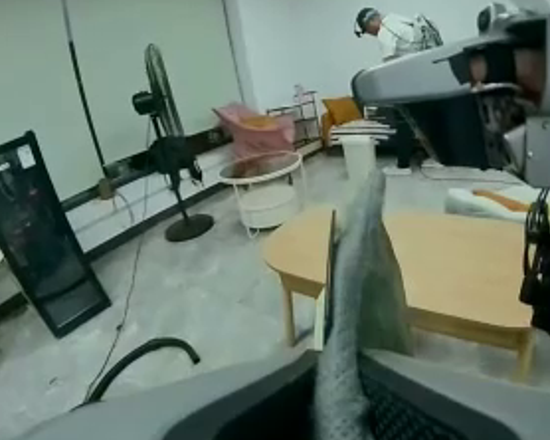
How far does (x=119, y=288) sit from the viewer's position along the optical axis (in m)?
1.93

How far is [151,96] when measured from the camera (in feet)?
6.70

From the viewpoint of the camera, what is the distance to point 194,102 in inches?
122.05

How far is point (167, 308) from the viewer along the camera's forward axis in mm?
1663

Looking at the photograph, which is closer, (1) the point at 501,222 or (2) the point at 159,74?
(1) the point at 501,222

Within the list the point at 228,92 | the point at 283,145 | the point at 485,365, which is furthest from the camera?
the point at 228,92

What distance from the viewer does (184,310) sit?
5.288ft

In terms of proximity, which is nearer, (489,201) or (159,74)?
(489,201)

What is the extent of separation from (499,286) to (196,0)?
3.65m

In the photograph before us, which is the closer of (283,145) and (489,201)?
(489,201)

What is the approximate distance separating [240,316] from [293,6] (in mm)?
3945

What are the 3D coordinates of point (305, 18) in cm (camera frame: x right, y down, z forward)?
(32.9, -268.5, 348.5)

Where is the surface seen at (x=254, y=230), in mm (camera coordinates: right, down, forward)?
(-159, 82, 2277)

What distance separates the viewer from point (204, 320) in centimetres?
151.5

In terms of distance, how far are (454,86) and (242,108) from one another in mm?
3383

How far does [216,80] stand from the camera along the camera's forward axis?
3.23 m

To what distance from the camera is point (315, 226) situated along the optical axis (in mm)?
1162

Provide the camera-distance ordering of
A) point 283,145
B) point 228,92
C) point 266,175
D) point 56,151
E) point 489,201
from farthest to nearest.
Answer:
point 228,92 → point 283,145 → point 56,151 → point 266,175 → point 489,201

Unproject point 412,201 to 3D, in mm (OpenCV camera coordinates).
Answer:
(1057, -141, 2129)

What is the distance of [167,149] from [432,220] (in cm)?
240.9

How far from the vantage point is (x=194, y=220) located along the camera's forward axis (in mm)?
2596

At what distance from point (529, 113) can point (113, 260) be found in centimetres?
262.6

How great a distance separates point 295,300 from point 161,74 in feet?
5.97
